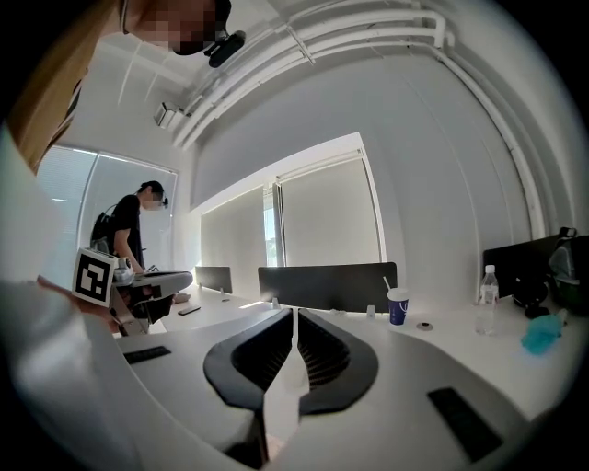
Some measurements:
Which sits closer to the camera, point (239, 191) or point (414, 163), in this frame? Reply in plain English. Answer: Point (414, 163), it seems.
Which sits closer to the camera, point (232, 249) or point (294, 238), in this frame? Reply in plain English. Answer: Point (294, 238), it seems.
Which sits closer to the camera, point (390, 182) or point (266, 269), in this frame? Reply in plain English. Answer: Point (390, 182), it seems.
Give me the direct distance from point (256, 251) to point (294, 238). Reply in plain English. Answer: 37.8cm or so.
